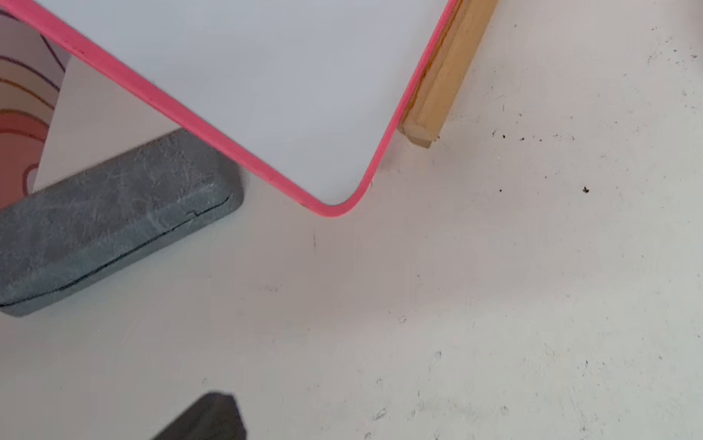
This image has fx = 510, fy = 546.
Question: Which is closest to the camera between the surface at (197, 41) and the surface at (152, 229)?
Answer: surface at (197, 41)

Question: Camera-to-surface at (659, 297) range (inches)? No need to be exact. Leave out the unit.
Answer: 10

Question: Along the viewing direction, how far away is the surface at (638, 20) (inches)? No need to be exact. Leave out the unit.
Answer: 12

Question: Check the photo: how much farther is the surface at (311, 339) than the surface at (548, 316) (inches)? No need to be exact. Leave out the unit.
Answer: 2

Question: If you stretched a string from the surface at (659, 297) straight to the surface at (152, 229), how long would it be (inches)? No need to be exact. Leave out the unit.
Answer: 12

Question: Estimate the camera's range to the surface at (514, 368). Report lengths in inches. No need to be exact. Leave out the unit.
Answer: 11

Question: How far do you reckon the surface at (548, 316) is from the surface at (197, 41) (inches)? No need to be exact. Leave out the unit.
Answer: 9

